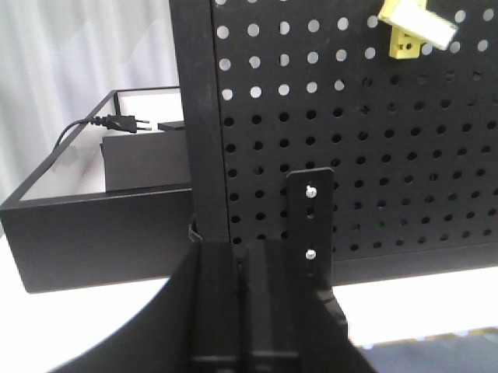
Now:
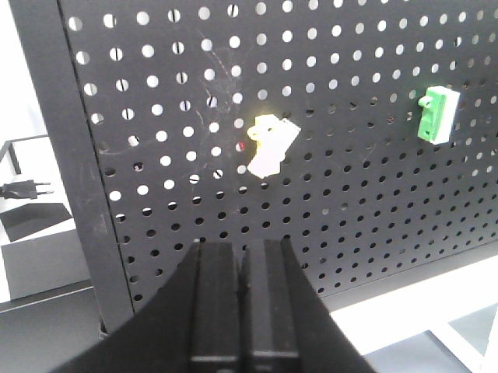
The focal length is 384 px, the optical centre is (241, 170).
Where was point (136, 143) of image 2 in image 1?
[255, 0]
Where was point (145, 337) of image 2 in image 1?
on the gripper
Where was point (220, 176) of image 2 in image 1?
[343, 59]
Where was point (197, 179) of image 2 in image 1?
[316, 58]
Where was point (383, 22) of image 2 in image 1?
out of view
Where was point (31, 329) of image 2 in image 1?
[121, 224]
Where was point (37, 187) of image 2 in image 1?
[137, 123]
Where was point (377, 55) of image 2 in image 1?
out of view
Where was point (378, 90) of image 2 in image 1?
out of view
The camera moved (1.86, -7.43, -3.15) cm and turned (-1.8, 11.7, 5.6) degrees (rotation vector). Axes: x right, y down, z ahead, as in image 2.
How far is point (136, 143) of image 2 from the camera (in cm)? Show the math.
Match in image 1: (255, 0)
Lens distortion: small
Corrected for the turn = (255, 0) rotated by (1.8, -11.7, -5.6) degrees = (158, -15)
Shift in y = -15 − 143 = -158 px
Pixels from centre = -15 − 170 = -185 px
Depth = (focal length × move down − pixels from centre × move ahead) ÷ shift = (384 × (-7.43) − (-185) × (-3.15)) ÷ (-158) = (-2853.12 − 582.75) ÷ (-158) = -3435.87 ÷ (-158) = 21.7 cm
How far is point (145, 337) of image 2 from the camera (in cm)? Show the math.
Match in image 1: it moves with the camera, so can't triangulate
Estimated depth ≈ 6.9 cm
